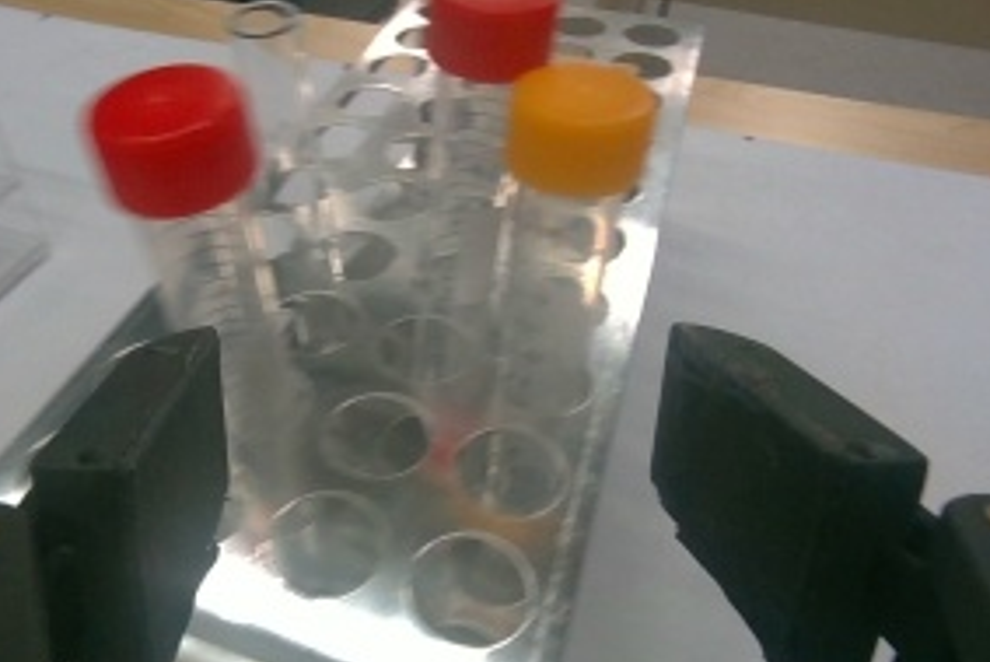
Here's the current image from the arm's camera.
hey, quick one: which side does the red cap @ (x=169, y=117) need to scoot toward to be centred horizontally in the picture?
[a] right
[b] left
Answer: [a] right
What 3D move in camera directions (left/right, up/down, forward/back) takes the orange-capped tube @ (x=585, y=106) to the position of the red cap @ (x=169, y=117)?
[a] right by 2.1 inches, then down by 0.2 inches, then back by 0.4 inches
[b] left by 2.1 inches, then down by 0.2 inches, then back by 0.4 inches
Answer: [b] left by 2.1 inches, then down by 0.2 inches, then back by 0.4 inches
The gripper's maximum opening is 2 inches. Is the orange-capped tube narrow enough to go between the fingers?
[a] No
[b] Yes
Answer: [b] Yes
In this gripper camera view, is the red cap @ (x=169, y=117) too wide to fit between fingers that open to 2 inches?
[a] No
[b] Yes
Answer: [a] No
